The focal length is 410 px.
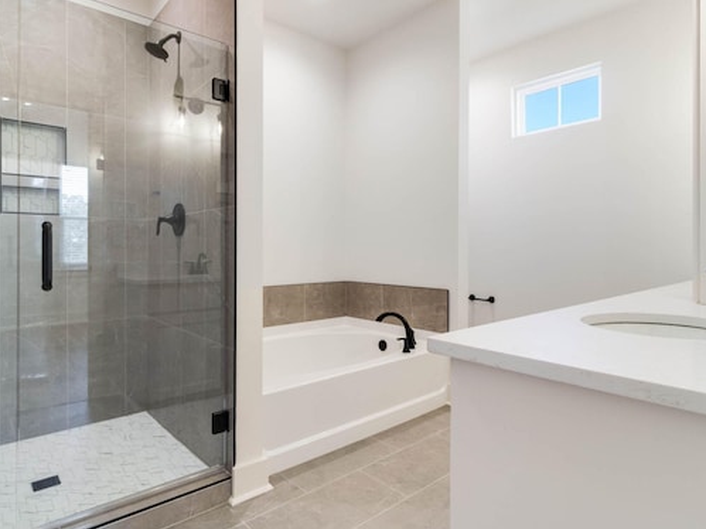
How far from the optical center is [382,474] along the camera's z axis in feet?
6.57

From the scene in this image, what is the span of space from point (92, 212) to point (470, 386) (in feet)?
7.69

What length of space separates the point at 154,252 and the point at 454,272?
192 centimetres

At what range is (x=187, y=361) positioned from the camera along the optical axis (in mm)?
2130

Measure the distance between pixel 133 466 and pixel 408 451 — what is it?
1.38 meters

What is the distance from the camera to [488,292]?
367 cm

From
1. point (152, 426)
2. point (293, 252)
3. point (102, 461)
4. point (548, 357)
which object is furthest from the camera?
point (293, 252)

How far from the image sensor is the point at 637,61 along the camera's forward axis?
2.91 m

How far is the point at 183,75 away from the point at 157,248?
0.97 meters

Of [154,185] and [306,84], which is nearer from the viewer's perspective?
[154,185]

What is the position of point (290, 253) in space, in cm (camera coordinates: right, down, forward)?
(-49, -8, 323)

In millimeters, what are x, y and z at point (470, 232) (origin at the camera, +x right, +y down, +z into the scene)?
(1064, -288, 3831)

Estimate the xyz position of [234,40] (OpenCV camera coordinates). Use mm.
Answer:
(-523, -981, 1796)

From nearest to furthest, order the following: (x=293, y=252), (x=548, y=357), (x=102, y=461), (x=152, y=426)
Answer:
(x=548, y=357)
(x=102, y=461)
(x=152, y=426)
(x=293, y=252)

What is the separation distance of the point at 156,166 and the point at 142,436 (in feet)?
5.08

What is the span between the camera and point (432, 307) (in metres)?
2.94

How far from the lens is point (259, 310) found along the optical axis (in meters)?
1.86

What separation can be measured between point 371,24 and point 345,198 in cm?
133

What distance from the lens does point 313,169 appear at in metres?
3.34

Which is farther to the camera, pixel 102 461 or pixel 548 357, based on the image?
pixel 102 461

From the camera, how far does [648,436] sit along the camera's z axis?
66cm

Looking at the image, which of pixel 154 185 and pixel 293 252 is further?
pixel 293 252

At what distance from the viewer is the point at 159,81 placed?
237 cm
